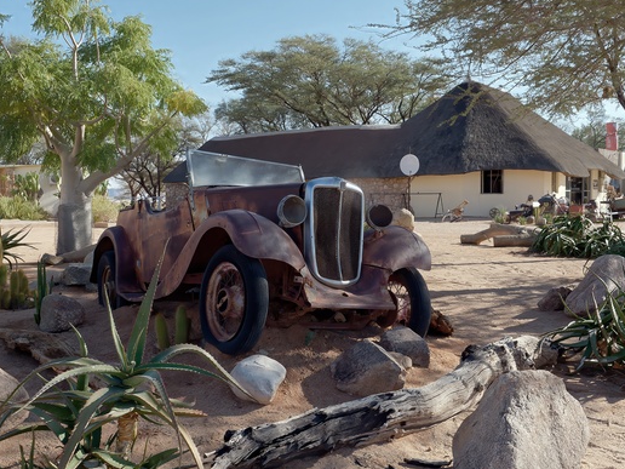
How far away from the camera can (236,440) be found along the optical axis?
9.74ft

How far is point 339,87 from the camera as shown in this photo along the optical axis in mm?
37201

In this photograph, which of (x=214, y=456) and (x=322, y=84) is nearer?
(x=214, y=456)

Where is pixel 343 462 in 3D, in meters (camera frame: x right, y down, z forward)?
(0.16, 1.14, 3.31)

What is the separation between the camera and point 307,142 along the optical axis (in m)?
30.7

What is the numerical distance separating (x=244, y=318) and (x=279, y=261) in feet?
1.75

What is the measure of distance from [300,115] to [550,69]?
32.9 meters

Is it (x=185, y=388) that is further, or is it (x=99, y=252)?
(x=99, y=252)

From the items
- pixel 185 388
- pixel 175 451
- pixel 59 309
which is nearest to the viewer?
pixel 175 451

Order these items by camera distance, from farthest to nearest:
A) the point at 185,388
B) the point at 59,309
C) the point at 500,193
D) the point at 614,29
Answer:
the point at 500,193 > the point at 614,29 > the point at 59,309 > the point at 185,388

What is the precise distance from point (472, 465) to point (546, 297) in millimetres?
4832

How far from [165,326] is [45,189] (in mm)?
28610

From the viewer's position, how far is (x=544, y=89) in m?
10.00

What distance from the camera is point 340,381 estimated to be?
436cm

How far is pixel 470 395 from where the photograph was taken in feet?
12.9

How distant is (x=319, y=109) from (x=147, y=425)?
3612 centimetres

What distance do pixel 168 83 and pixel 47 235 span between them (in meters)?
6.74

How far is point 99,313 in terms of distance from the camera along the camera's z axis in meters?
6.69

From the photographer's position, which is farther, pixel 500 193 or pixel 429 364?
pixel 500 193

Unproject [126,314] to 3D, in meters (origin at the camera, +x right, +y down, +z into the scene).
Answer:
(-1.77, 0.76, 6.36)

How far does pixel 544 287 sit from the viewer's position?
883 cm

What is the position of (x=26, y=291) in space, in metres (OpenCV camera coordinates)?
(-3.06, 0.61, 7.16)

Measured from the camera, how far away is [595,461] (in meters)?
3.32
